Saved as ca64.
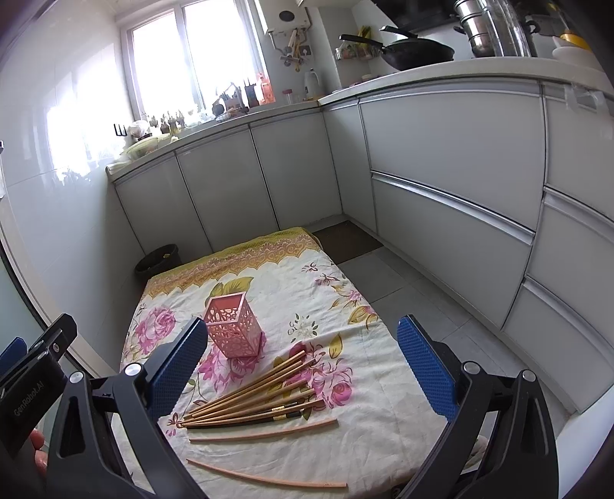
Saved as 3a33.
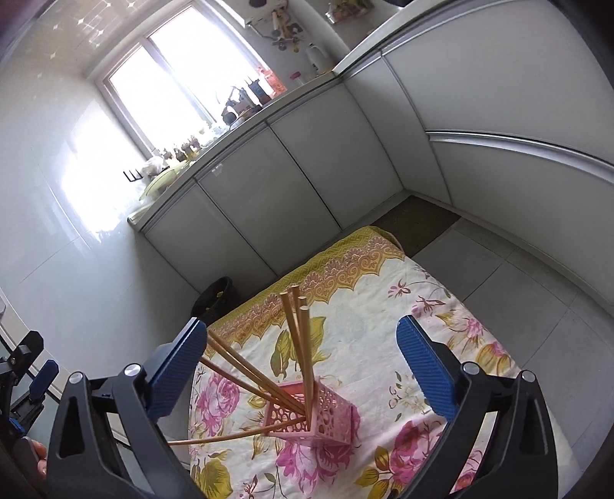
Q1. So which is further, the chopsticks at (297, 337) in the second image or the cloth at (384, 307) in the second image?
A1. The cloth.

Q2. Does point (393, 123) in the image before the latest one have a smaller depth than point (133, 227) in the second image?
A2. Yes.

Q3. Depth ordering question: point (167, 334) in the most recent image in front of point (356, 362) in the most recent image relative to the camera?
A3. No.

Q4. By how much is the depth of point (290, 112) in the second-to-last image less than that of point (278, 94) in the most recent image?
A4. 22.2 centimetres.

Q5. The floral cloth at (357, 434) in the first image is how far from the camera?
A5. 24.4 centimetres.

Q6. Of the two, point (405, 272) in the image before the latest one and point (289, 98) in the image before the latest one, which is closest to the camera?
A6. Point (405, 272) in the image before the latest one.

